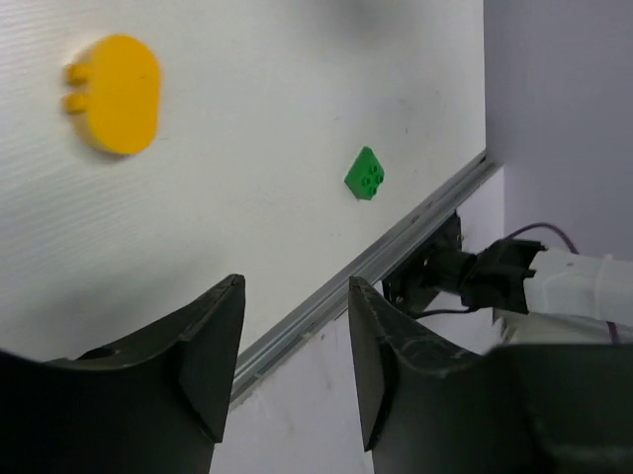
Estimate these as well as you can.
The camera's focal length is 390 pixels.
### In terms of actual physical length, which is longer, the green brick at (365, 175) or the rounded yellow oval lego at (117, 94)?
The rounded yellow oval lego.

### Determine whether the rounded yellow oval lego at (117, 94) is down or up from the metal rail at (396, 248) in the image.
Up.

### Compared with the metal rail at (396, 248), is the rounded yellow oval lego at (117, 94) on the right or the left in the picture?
Left.

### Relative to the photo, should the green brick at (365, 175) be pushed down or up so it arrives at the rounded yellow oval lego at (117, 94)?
Up.

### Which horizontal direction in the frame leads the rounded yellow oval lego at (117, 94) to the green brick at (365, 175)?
Right.

